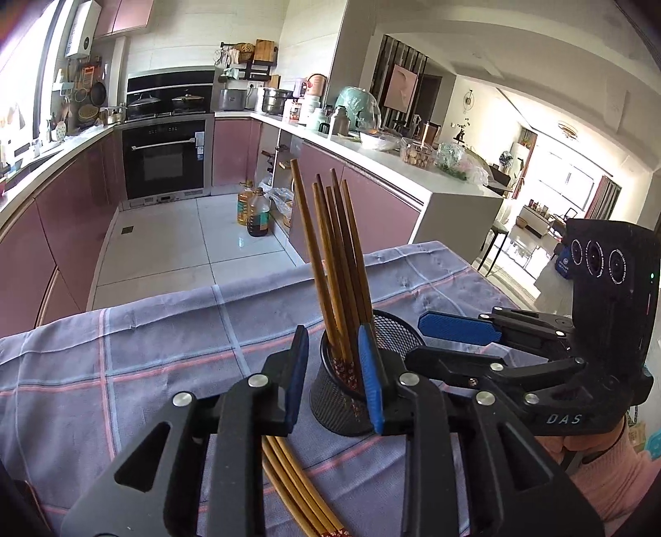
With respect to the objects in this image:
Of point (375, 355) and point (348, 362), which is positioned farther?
point (348, 362)

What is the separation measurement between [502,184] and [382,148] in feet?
6.340

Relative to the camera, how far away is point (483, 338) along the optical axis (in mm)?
150

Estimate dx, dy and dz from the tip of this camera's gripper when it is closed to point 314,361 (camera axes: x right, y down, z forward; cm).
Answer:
(-2.0, 7.0, 13.8)

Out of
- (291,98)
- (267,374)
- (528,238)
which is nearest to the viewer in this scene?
(267,374)

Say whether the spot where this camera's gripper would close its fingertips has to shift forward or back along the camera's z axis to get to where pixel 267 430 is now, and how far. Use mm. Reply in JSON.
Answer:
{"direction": "back", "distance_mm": 66}

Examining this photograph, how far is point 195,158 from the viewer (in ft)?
6.029

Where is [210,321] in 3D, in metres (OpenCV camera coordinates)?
(-0.145, 0.064, 0.272)

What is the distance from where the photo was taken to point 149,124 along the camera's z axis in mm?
1405

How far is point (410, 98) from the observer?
10.260 ft

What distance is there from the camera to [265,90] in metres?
1.648

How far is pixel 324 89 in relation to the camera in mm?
1420

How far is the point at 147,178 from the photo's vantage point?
5.497ft

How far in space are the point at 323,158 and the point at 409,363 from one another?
3.581 feet

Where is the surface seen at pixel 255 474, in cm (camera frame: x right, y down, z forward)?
(-1.9, 5.1, 4.5)

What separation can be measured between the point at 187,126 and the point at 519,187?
6615mm

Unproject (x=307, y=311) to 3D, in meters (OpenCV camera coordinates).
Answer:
(-0.032, 0.056, 0.321)

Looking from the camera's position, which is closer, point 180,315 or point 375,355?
point 375,355

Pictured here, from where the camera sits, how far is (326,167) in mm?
1065

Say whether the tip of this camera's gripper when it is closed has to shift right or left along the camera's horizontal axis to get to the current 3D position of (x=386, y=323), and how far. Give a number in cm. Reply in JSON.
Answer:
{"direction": "right", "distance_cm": 4.8}

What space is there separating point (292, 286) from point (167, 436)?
29.4cm

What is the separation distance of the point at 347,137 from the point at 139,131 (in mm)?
1709

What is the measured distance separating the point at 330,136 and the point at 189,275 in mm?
1088

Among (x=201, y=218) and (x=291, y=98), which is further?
(x=201, y=218)

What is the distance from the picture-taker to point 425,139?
3.506 ft

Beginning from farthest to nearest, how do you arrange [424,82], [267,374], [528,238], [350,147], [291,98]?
[528,238] → [424,82] → [291,98] → [350,147] → [267,374]

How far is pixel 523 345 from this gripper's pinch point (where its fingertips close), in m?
0.138
